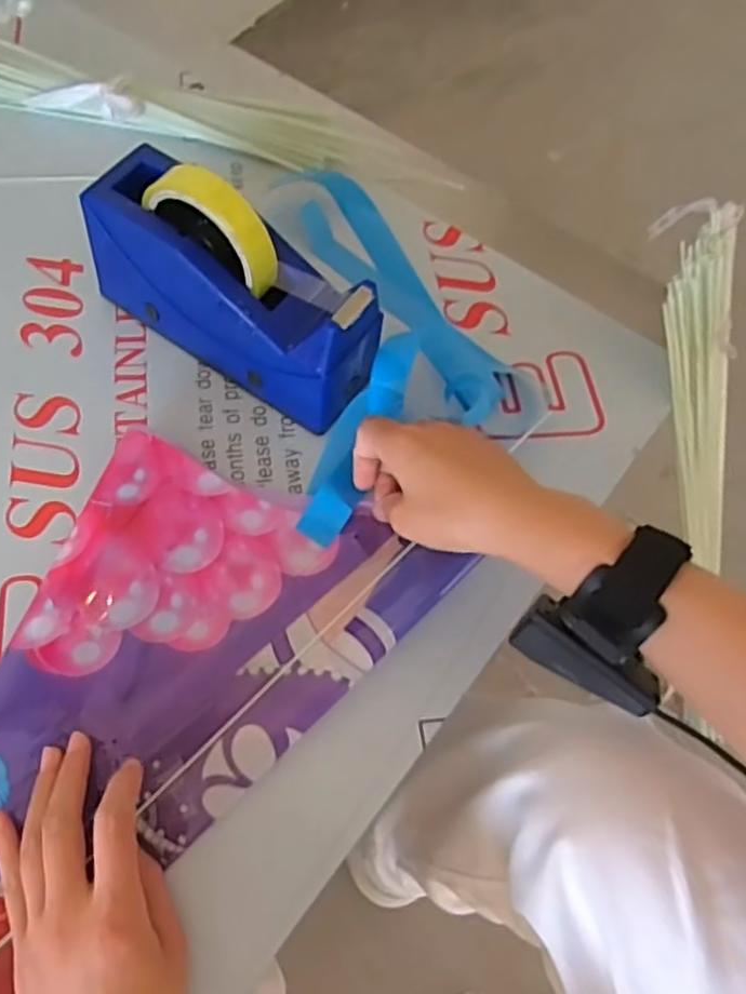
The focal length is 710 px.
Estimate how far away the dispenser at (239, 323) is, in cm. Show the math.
Edge pixels: (81, 193), (369, 379)
Real size ≈ 22.5 cm
Size in the image = √((369 − 81)² + (379 − 193)²) = 343 px
Distance = focal length × real size ÷ size in the image = 710 × 22.5 ÷ 343 = 46.6 cm
